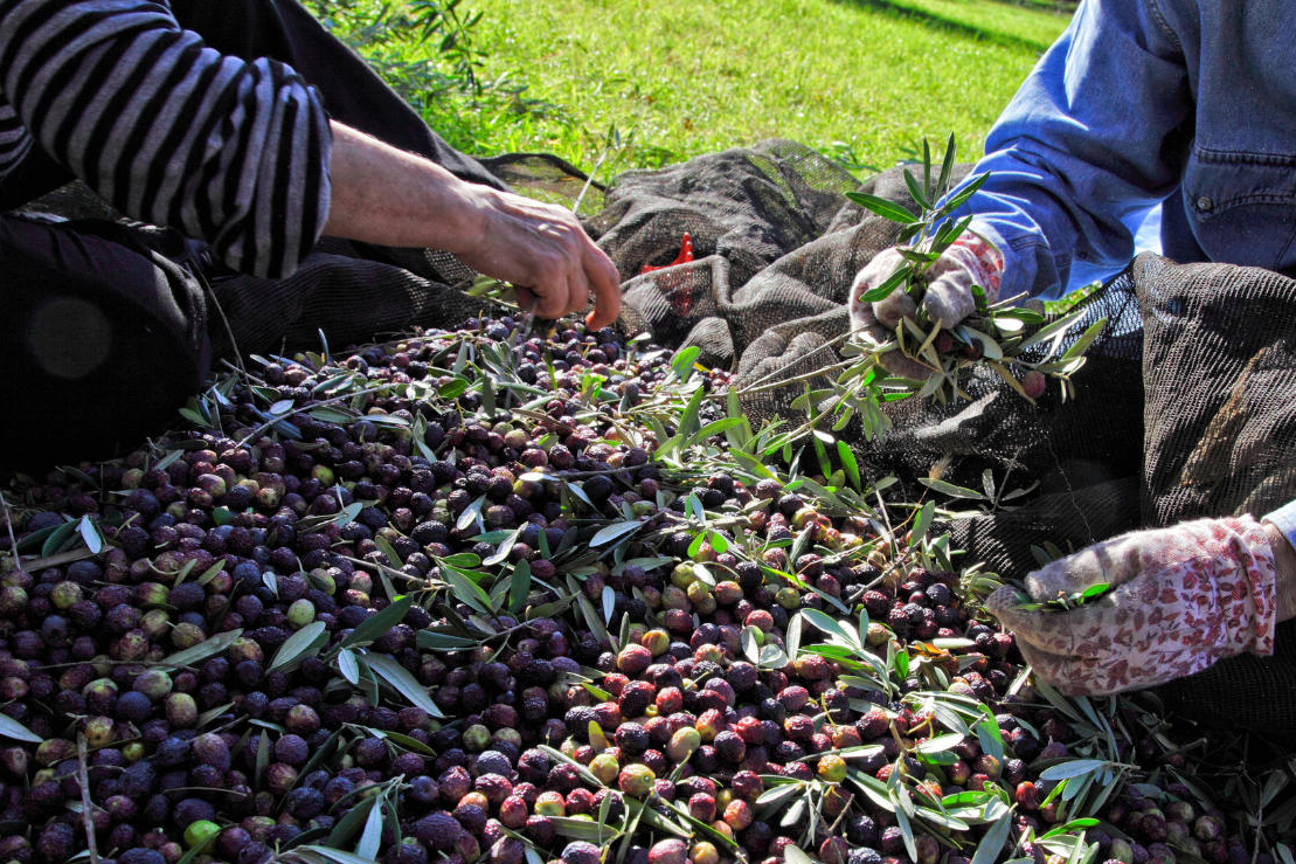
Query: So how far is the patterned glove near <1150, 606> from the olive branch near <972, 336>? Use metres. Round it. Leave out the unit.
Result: 0.26
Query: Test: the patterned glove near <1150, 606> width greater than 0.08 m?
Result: yes
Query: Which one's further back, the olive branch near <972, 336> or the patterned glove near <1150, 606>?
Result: olive branch
